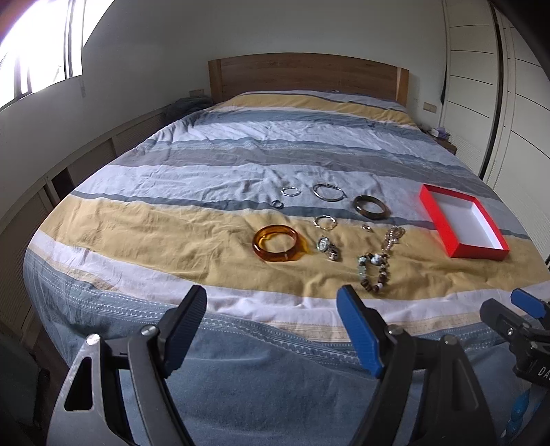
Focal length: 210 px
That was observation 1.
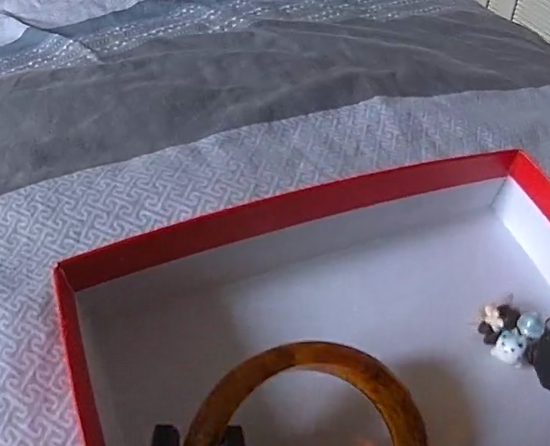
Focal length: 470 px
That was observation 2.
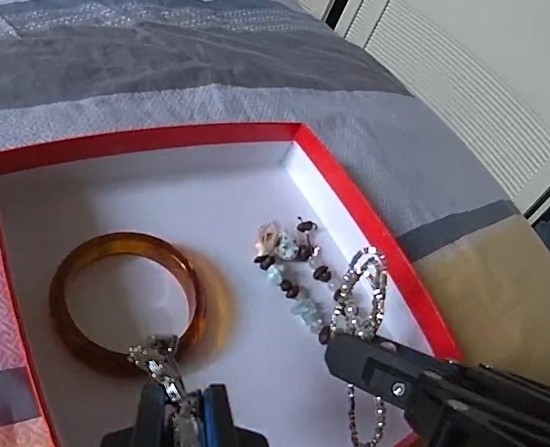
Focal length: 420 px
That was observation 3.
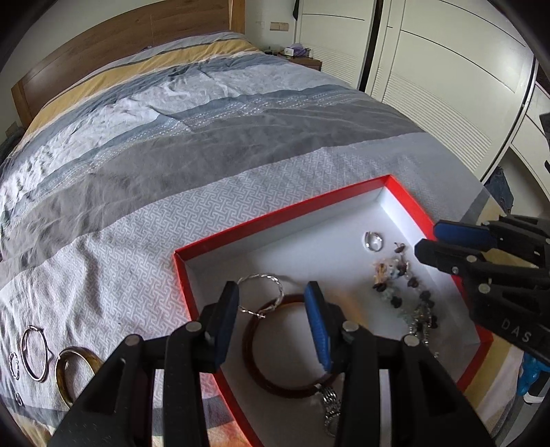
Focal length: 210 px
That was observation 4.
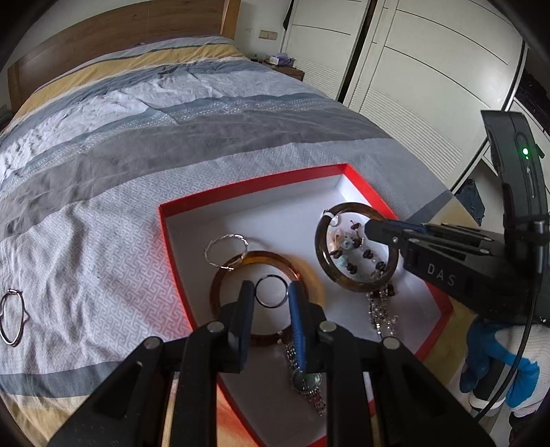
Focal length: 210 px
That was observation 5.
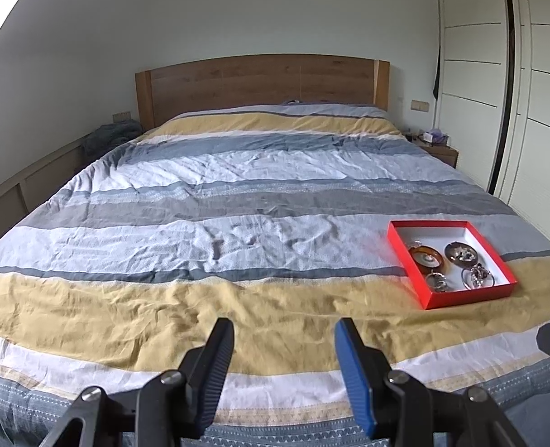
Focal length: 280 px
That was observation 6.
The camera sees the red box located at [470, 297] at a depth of 35 cm.
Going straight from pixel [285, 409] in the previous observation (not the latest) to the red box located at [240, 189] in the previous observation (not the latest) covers 18 cm.
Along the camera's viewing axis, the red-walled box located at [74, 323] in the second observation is 13 cm out.
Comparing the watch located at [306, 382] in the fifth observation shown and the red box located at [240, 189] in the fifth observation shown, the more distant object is the red box.
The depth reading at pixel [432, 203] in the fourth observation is 21 cm.
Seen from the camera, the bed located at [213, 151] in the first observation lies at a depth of 67 cm.
